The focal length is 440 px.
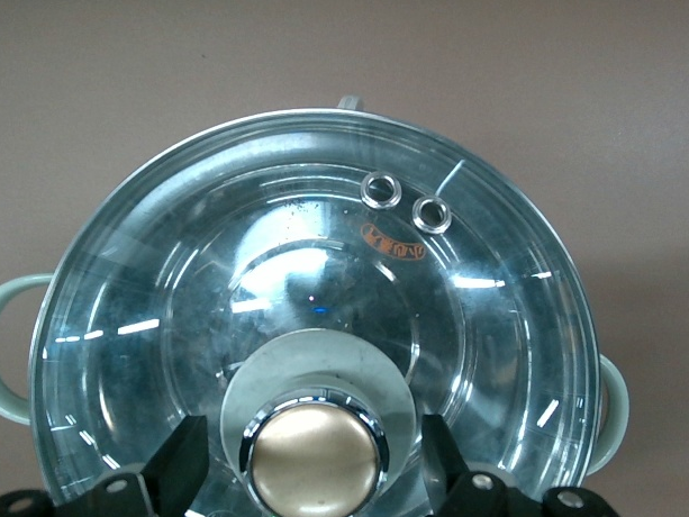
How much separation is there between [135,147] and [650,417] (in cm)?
44.4

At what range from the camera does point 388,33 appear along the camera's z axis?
0.319m

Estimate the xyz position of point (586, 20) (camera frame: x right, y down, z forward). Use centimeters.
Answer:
(18.1, -17.8, 32.8)

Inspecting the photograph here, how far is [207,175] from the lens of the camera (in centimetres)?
16.8

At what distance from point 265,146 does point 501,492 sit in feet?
0.444

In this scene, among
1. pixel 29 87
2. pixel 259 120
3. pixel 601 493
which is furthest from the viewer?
pixel 601 493

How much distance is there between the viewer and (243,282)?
18.1 centimetres

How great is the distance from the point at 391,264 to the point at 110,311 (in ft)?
0.391

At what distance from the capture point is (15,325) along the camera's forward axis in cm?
30.9

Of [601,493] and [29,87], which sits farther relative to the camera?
[601,493]

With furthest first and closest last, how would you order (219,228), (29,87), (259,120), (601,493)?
(601,493), (29,87), (219,228), (259,120)

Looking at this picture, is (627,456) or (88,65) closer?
(88,65)

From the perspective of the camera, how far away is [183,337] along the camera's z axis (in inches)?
7.44

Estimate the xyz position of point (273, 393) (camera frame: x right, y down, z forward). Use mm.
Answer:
(-23, 44, 141)

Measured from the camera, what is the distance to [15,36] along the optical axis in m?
0.302

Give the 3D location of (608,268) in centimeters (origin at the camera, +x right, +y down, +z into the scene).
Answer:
(20.4, 0.7, 33.6)

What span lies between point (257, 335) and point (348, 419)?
0.226 ft

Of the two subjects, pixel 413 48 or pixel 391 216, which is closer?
pixel 391 216

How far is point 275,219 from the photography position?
0.179 m

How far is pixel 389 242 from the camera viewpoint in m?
0.178

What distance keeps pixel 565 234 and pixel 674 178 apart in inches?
3.81

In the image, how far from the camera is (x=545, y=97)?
12.90 inches
